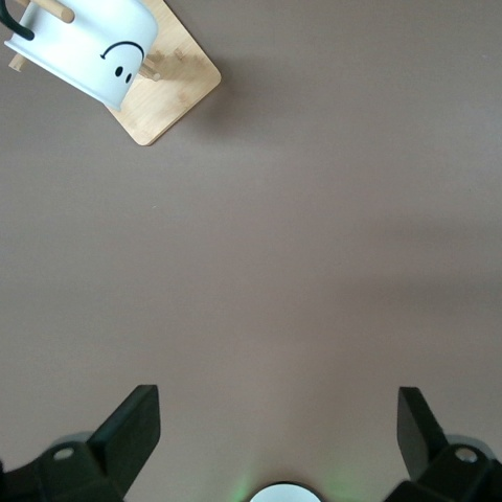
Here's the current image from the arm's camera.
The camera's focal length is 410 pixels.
What's the range from the camera to the cup seen at <97, 51>?
(A) 0.323 m
(B) 0.171 m
(C) 0.091 m
Answer:
(A)
The gripper needs to line up with the cup seen at <97, 51>; what side-to-side move does that take?
(A) right 0.156 m
(B) left 0.156 m
Answer:
(B)
In the gripper's frame, where vertically is the cup seen at <97, 51> compared with the gripper's line of pointing?
(A) down 0.211 m
(B) up 0.211 m
Answer:
(B)
